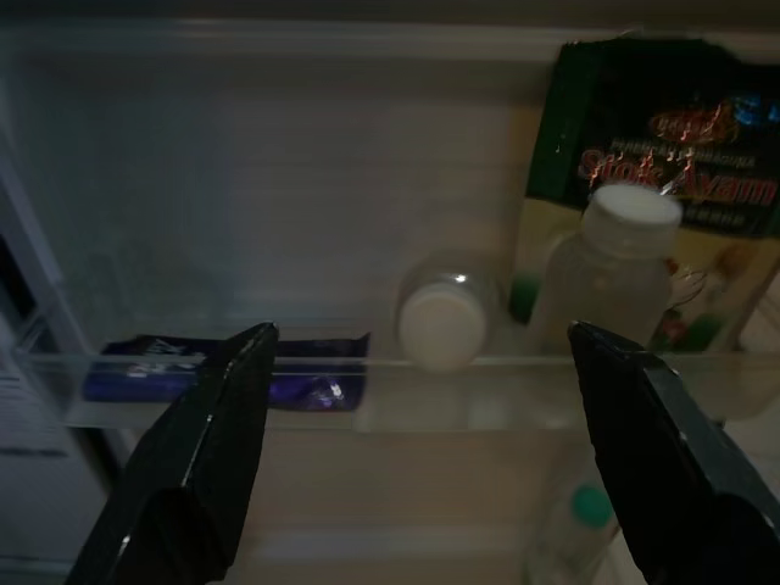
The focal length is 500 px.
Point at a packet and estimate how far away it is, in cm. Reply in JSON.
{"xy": [670, 116], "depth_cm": 25.6}
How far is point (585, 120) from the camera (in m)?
0.265
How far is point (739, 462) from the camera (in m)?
0.066
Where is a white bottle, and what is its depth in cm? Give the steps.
Position in the image: (605, 274)
Opposite edges: (550, 257), (669, 295)
Size in the image = √((669 − 550)² + (295 − 257)²) = 125 px
Actual size ≈ 5.7 cm
Distance = focal length × actual size ÷ size in the image = 500 × 5.7 ÷ 125 = 22.8 cm
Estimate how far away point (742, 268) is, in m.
0.278
